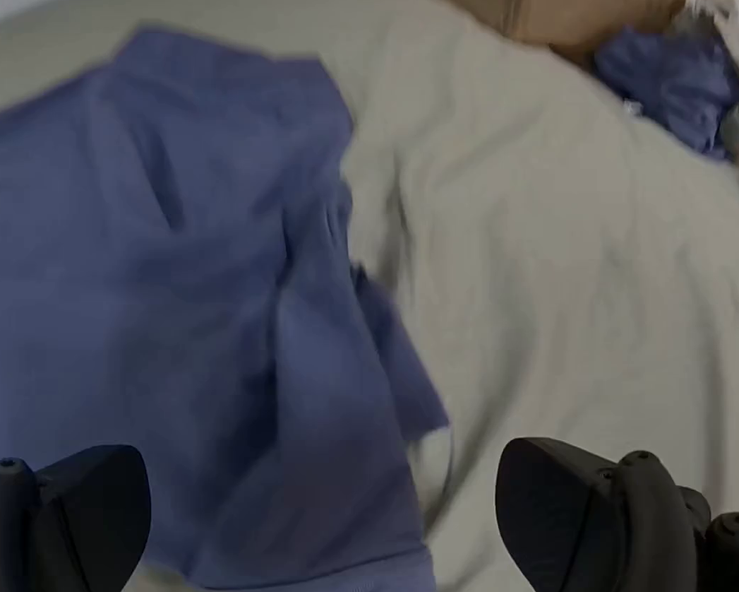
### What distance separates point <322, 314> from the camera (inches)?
6.7 in.

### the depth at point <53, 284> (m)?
Around 0.171 m.

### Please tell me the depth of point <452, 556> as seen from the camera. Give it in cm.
It's about 13.0 cm away.

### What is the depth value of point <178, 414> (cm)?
14.8 cm from the camera.

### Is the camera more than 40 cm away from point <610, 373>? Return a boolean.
False

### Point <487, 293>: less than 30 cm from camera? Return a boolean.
True

